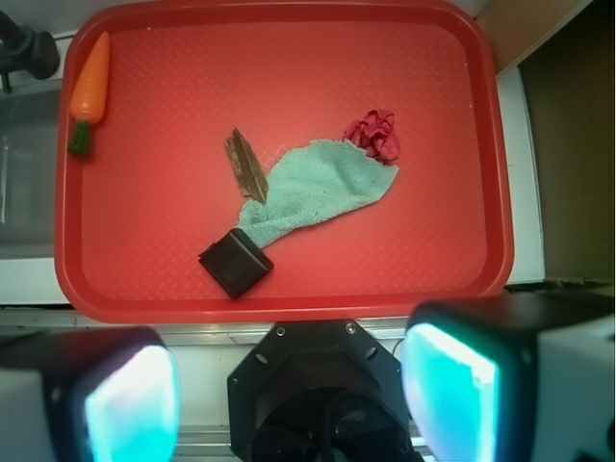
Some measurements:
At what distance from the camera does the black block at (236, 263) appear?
10.4 inches

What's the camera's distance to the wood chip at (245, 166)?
11.0 inches

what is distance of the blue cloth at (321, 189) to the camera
11.2 inches

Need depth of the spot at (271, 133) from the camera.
11.6 inches

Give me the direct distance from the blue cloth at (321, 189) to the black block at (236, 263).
3.9 inches

